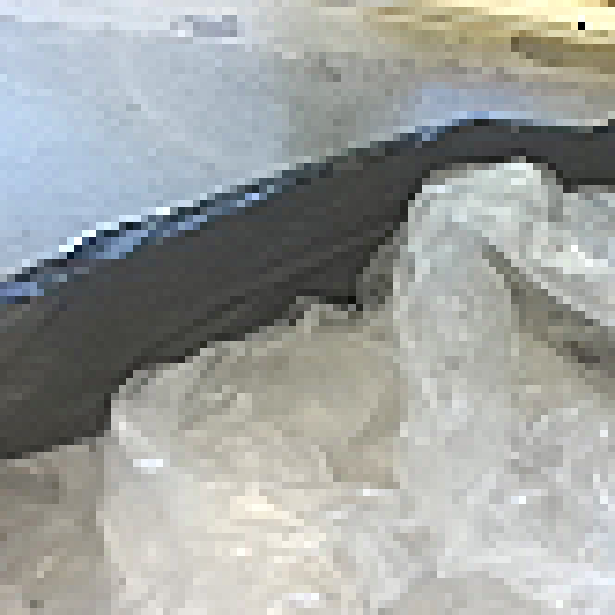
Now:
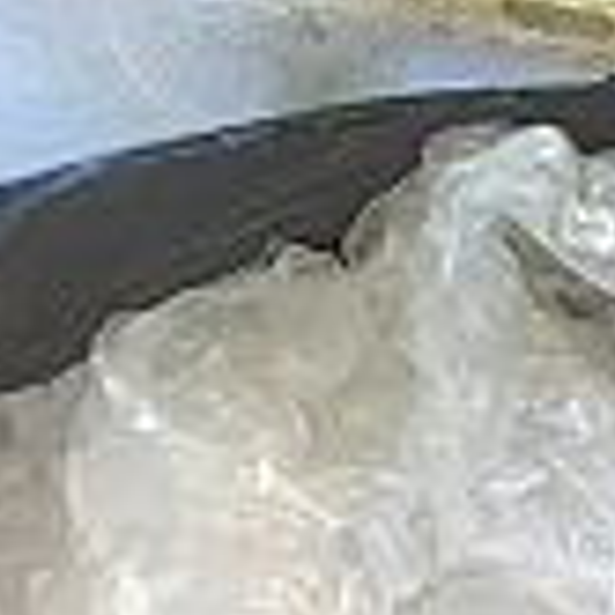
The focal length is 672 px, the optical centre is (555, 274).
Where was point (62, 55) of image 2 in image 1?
[84, 104]
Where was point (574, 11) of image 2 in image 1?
[582, 46]
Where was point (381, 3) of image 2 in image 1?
[391, 43]
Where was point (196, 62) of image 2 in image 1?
[213, 107]
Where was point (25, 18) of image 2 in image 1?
[49, 69]
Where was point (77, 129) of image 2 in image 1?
[99, 176]
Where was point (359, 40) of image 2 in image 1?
[371, 81]
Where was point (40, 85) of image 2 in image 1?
[63, 134]
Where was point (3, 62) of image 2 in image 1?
[27, 113]
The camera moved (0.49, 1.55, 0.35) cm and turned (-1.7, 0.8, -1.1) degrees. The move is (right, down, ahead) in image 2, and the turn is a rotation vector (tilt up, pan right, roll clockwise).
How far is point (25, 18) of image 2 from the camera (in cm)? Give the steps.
In image 1: (49, 69)
Lens distortion: small
With the camera's turn undone = (49, 69) rotated by (1.7, -0.8, 1.1) degrees = (33, 35)
Shift in y = 35 − 18 = 17 px
Pixels from centre = 35 − 274 = -239 px
Depth = (focal length × move down − pixels from centre × move ahead) ÷ shift = (672 × 1.55 − (-239) × 0.35) ÷ 17 = (1041.6 − (-83.65)) ÷ 17 = 1125.25 ÷ 17 = 66.2 cm
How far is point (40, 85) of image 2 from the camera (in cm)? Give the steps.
In image 1: (63, 134)
Lens distortion: small
With the camera's turn undone = (63, 134) rotated by (1.7, -0.8, 1.1) degrees = (48, 102)
Shift in y = 102 − 85 = 17 px
Pixels from centre = 102 − 274 = -172 px
Depth = (focal length × move down − pixels from centre × move ahead) ÷ shift = (672 × 1.55 − (-172) × 0.35) ÷ 17 = (1041.6 − (-60.2)) ÷ 17 = 1101.8 ÷ 17 = 64.8 cm
